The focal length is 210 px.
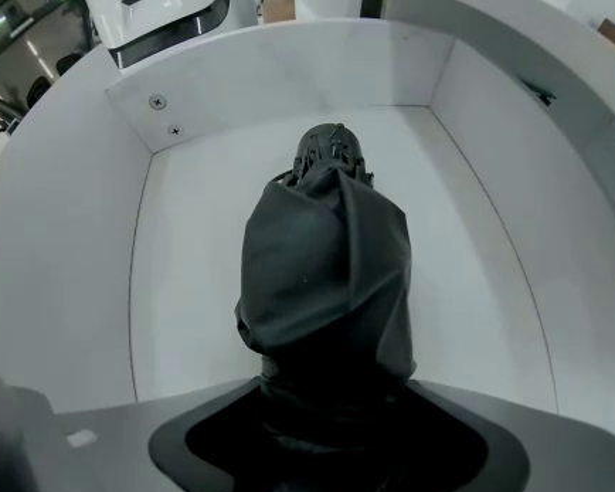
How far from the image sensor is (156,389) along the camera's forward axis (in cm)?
11.1

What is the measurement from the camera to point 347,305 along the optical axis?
0.222 ft

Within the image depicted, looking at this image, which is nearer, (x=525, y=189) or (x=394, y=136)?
(x=525, y=189)

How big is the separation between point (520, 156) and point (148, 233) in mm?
276

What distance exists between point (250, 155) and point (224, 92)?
60 millimetres

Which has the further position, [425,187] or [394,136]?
[394,136]

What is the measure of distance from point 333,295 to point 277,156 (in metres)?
0.136

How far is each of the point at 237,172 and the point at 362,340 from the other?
15.4 cm

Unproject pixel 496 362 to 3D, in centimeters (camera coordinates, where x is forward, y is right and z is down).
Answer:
(8.8, 11.5, 6.8)

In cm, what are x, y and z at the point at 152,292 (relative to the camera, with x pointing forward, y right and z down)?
(13.8, -11.2, 3.0)

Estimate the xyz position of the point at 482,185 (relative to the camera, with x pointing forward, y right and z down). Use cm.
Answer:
(13.9, 13.8, -5.5)

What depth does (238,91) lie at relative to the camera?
0.162m

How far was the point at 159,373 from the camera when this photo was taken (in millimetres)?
115

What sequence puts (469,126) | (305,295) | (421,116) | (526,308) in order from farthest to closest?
(421,116)
(469,126)
(526,308)
(305,295)

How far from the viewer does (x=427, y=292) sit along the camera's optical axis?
4.46 inches

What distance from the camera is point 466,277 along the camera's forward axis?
113 mm

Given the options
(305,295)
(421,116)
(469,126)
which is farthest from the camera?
(421,116)

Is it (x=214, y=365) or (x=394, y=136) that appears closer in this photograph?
(x=214, y=365)

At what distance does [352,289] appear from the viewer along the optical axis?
0.226 feet

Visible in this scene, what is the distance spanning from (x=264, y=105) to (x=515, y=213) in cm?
21.6

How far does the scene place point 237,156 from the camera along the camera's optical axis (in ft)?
0.572

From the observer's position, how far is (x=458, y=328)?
102mm

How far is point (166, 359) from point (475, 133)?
0.920 feet
